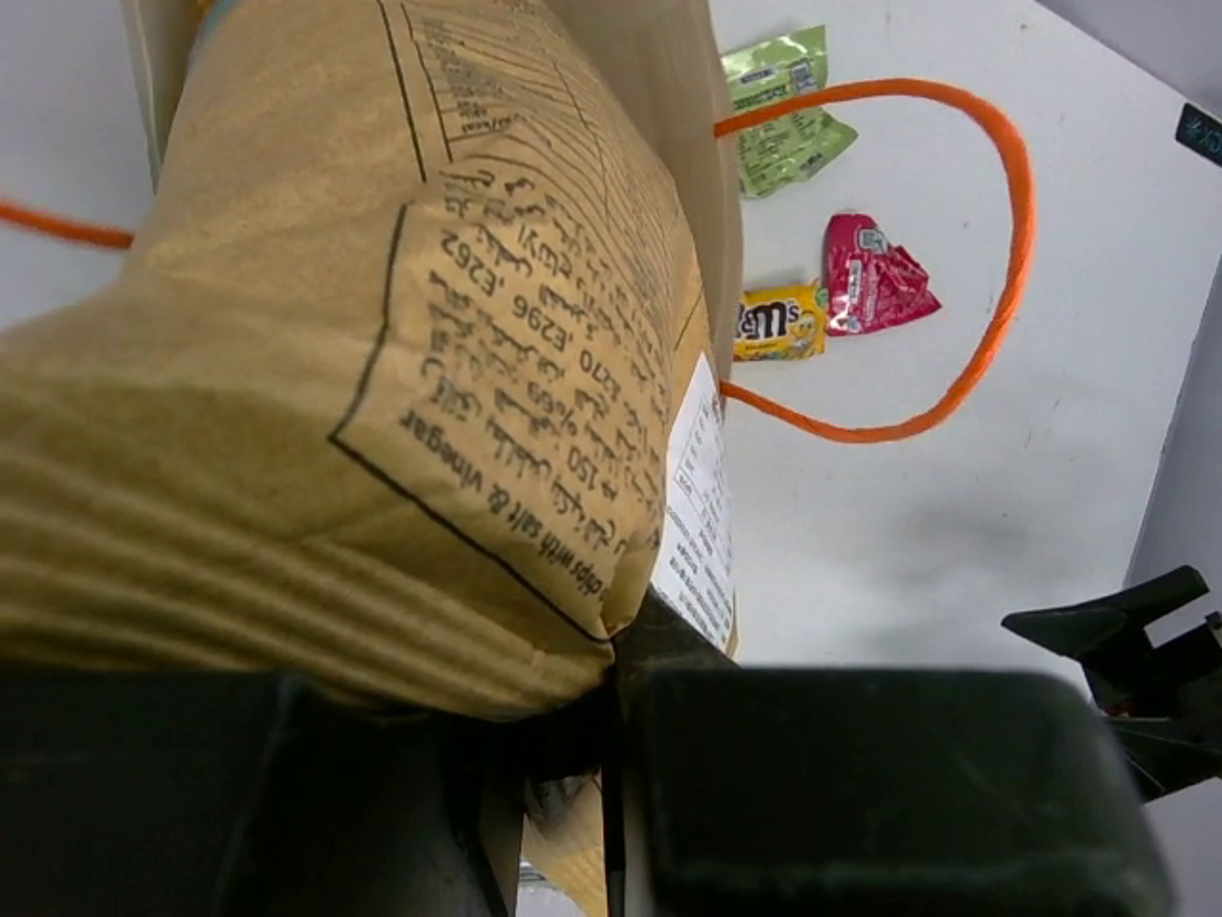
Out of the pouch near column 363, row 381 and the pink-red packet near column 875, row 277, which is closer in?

Comparing how far the pouch near column 363, row 381 and the pink-red packet near column 875, row 277 are from the camera, the nearer is the pouch.

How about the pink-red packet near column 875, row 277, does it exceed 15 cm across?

No

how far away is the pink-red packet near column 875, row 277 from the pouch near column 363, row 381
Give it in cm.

The straight-line distance between the pouch near column 363, row 381 and the pink-red packet near column 875, row 277 is 55 cm.

